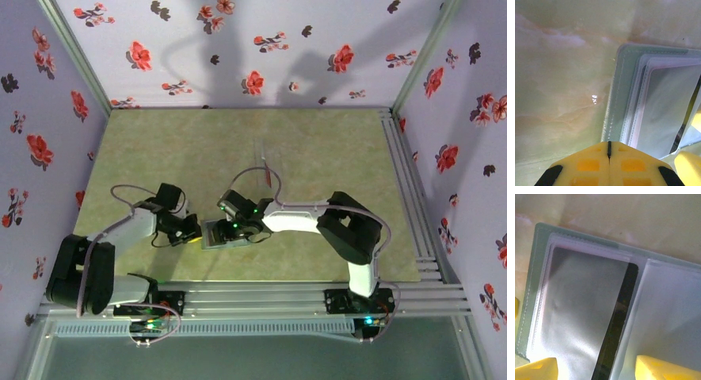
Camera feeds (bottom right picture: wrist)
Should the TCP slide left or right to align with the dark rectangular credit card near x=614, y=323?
right
